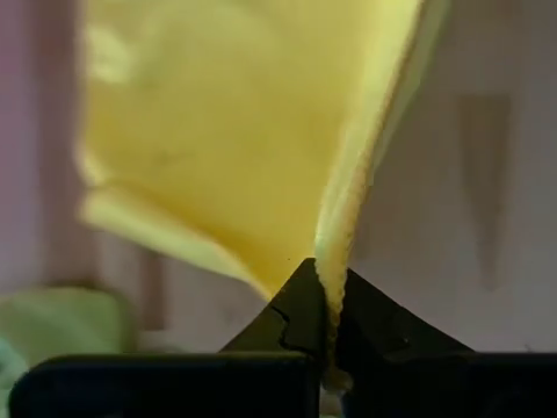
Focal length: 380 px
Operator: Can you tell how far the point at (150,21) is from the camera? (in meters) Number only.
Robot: 0.225
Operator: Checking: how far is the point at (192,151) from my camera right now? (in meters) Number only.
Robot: 0.224
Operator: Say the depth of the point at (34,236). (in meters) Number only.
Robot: 0.249
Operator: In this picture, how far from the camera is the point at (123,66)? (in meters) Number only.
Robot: 0.228
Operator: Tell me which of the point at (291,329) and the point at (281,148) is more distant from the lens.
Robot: point at (281,148)
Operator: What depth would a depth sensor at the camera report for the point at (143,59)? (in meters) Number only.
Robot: 0.226
